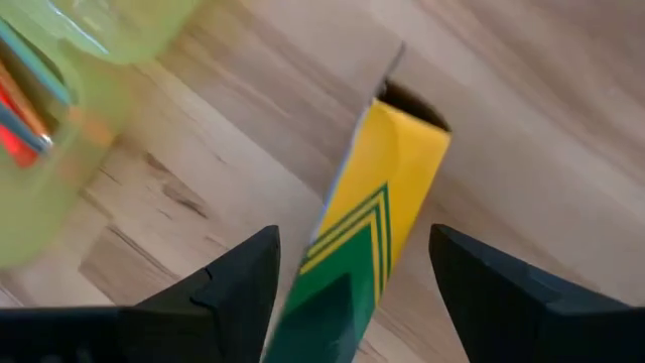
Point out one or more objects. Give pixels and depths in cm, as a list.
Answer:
- yellow-green crayon box (388,192): 9.8 cm

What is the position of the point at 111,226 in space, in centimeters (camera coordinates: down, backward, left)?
(2.6, -19.6, 13.3)

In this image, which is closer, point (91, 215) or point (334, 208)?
point (334, 208)

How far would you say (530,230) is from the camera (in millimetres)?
164

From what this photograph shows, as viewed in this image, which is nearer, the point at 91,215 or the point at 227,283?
the point at 227,283

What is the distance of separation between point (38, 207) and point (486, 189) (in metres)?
0.266

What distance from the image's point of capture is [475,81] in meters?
0.163

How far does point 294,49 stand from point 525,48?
0.382 feet

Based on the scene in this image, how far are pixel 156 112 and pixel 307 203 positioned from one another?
10.3 cm

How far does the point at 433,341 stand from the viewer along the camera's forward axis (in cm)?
17.5

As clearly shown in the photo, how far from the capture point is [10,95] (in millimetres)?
190

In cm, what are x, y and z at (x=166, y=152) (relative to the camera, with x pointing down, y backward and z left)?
(-1.8, -18.8, 9.4)

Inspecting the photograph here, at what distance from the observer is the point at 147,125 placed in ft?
0.617

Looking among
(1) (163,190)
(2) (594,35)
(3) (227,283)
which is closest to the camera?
(3) (227,283)

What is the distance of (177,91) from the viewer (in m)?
0.184

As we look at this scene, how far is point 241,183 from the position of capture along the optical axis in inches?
7.21

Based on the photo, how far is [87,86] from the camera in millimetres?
188

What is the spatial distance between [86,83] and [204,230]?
11.1 cm
